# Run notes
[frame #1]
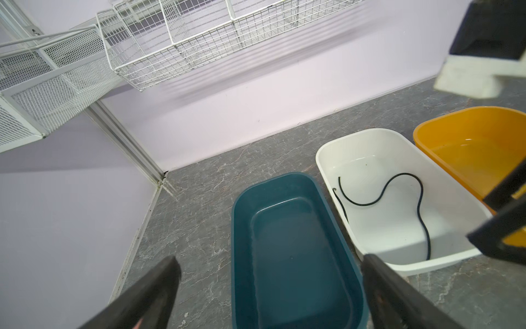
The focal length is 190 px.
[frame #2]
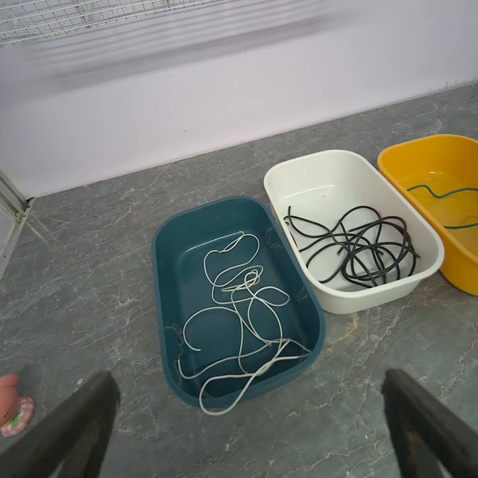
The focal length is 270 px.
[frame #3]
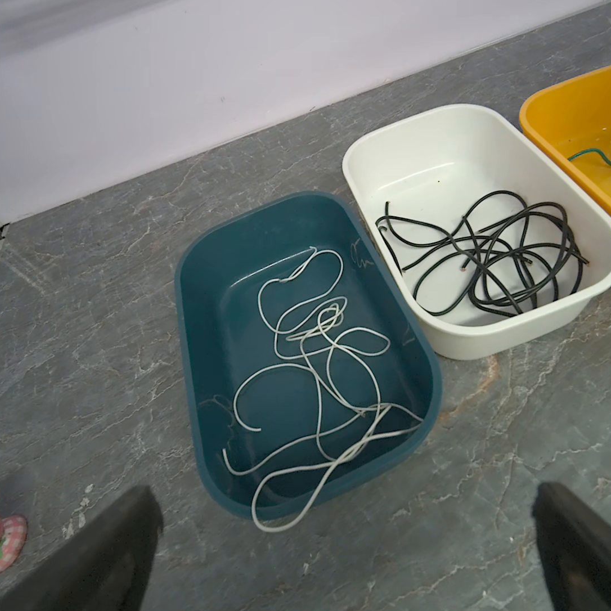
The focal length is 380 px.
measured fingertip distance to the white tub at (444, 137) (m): 0.402
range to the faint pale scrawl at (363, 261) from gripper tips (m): 0.249
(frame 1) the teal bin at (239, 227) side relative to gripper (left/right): left
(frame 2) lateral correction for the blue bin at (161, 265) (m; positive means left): 0.104
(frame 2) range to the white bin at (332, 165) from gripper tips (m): 0.424
